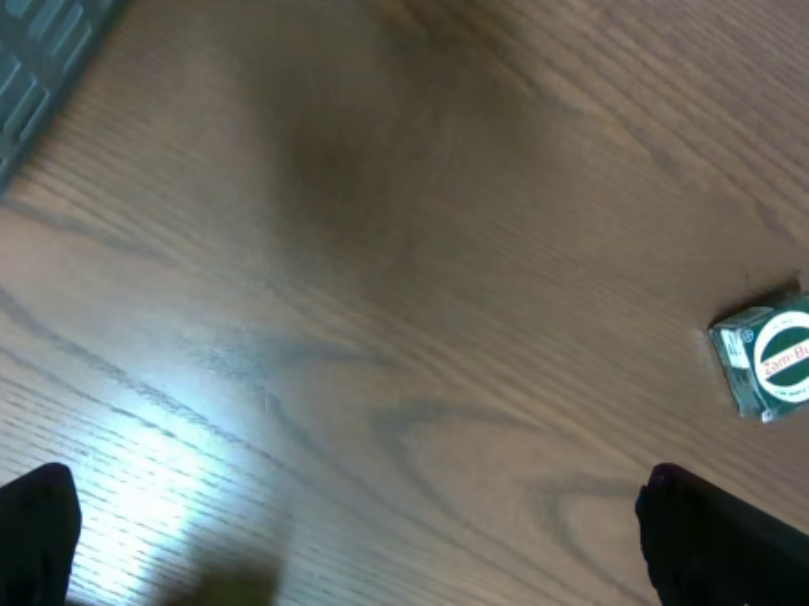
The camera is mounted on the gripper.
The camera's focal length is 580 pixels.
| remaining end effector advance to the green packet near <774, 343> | 0.233 metres |
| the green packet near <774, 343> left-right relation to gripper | Right |
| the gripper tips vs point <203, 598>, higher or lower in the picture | Higher |
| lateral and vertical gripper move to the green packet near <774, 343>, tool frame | Right by 0.256 metres; down by 0.110 metres |
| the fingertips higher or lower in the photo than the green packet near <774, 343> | Lower |
